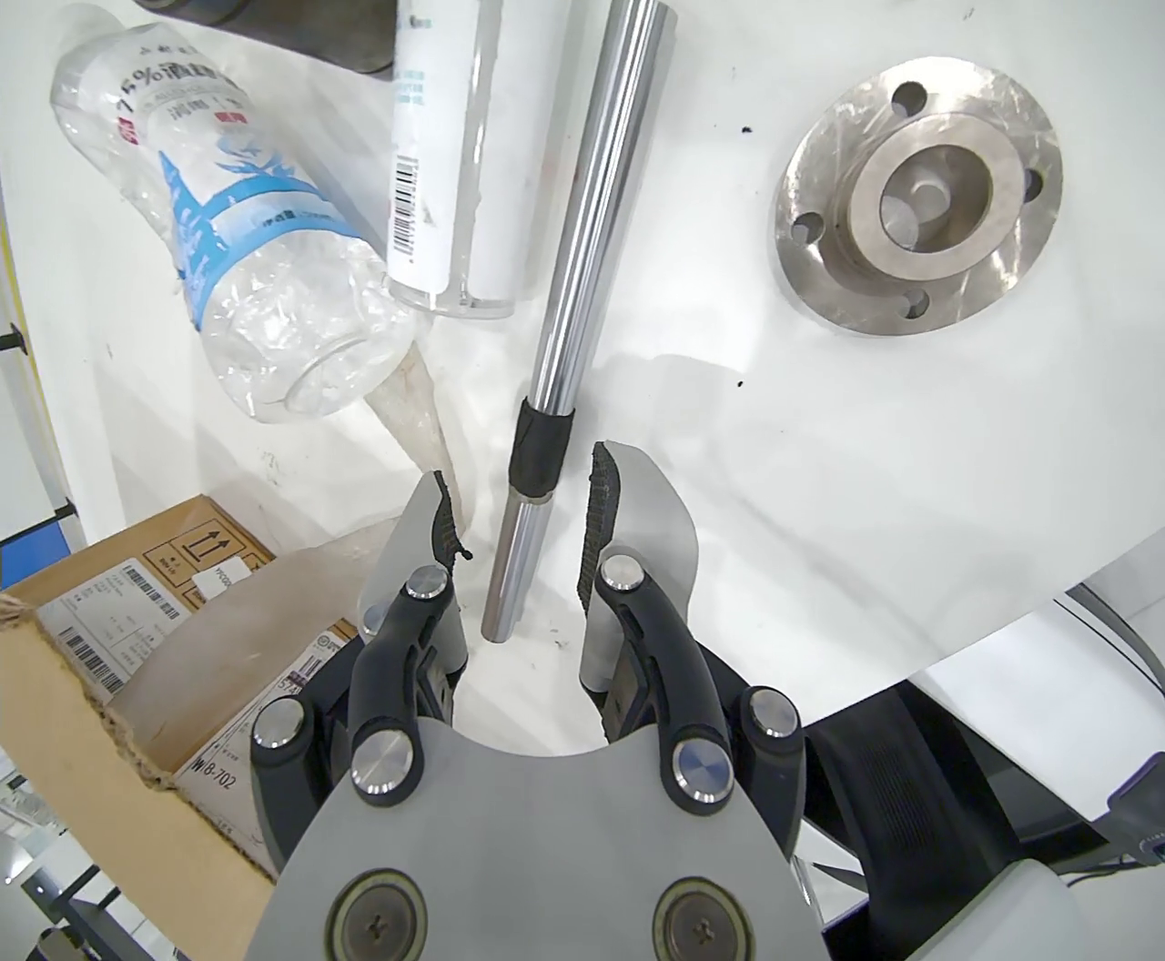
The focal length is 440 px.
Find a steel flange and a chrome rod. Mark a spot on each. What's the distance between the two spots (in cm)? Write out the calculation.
Steel flange: pixel (918, 197), depth ~ 9.4 cm
Chrome rod: pixel (583, 209), depth ~ 11.7 cm
Gap across the image ~ 7.9 cm
Depth gap = 11.7 - 9.4 = 2.3 cm
Straight-line distance = sqrt(gap across the image**2 + depth gap**2) = sqrt(7.9**2 + 2.3**2) = 8.2 cm
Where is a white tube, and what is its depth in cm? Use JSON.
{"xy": [457, 154], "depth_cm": 10.3}
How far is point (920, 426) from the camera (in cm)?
11.1
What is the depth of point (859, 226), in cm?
10.0
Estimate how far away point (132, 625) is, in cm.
23.5
